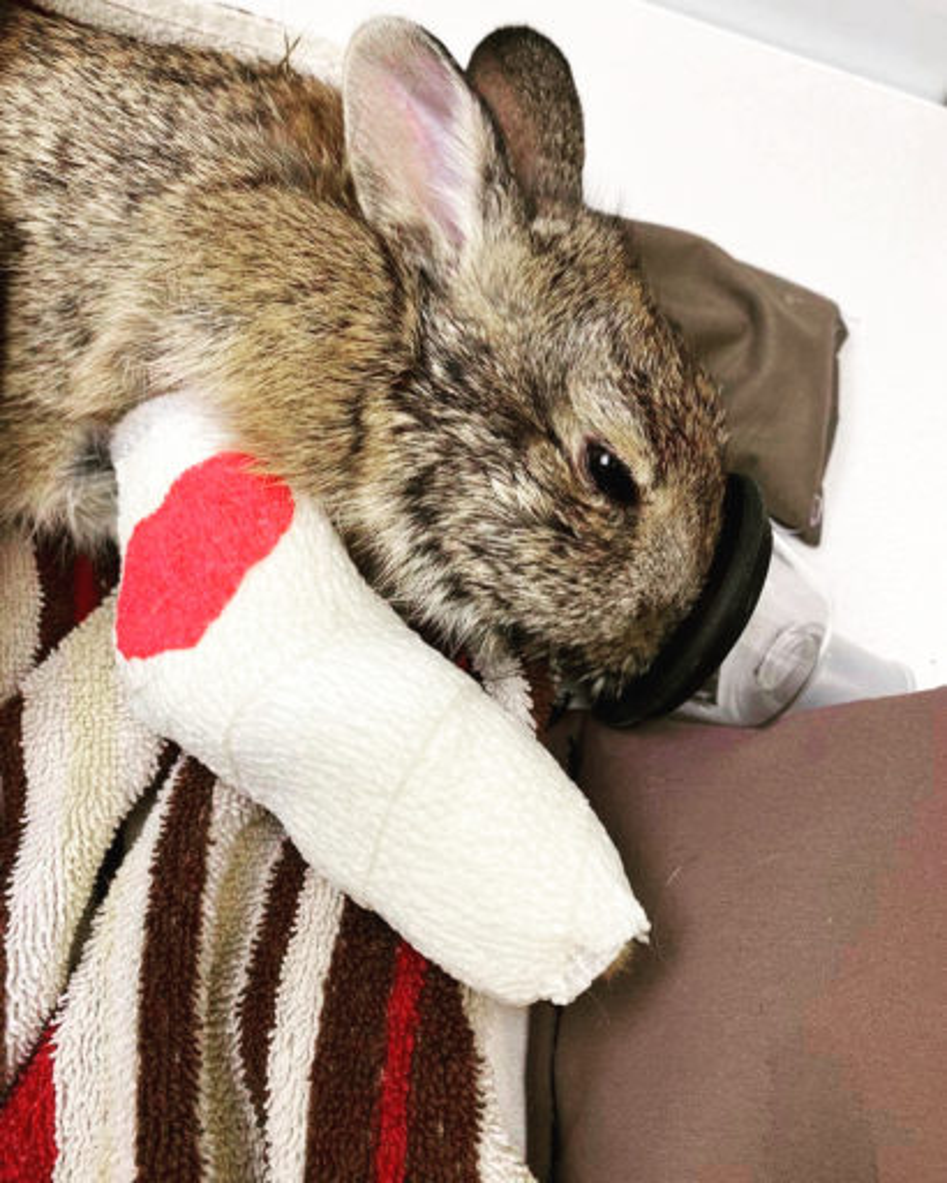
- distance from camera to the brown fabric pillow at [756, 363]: 34.6 cm.
